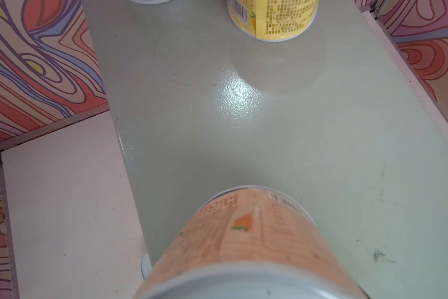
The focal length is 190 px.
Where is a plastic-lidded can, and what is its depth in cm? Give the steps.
Pixel: (273, 19)
Edges: (231, 19), (313, 19)
Size in pixels = 313 - 231 = 82 px
True size ≈ 6.3 cm
Distance = focal length · true size / size in pixels = 190 · 6.3 / 82 = 14.6 cm
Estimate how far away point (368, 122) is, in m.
0.14
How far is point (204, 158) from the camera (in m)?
0.13
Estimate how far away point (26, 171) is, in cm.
48.6
